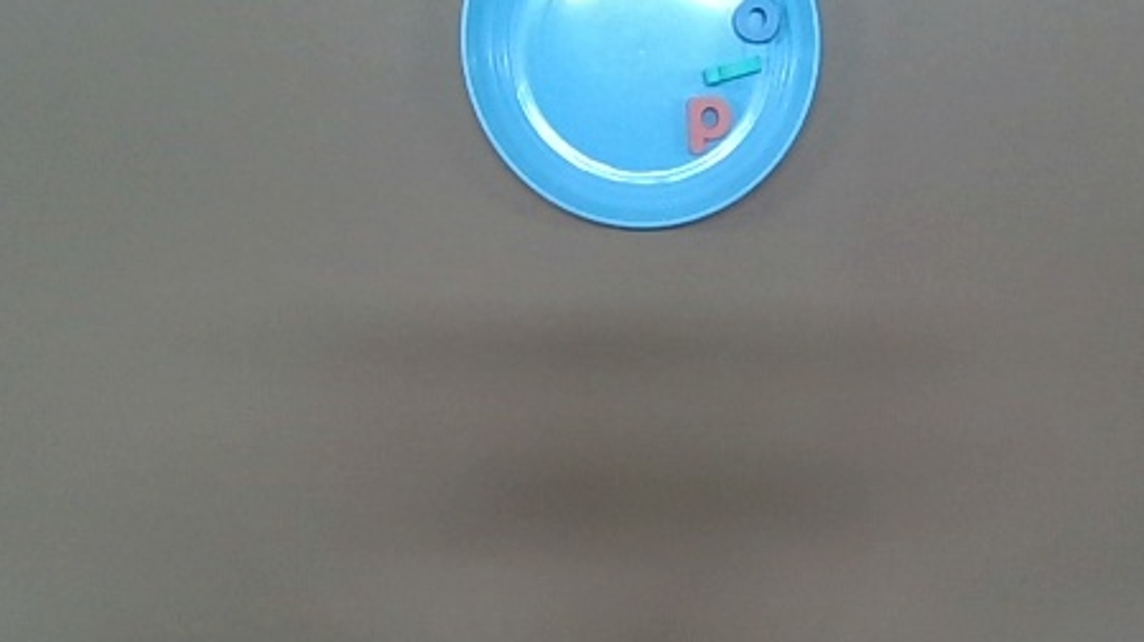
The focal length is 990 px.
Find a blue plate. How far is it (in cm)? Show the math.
Pixel: (638, 31)
Edges: (462, 39), (819, 39)
Size in pixels = 819 - 462 = 357 px
Real size ~ 19.7 cm
Distance from the camera = focal length * real size / size in pixels = 990 * 19.7 / 357 = 54.6 cm
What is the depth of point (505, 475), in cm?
63.5
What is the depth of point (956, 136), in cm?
58.3
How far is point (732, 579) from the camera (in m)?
0.658
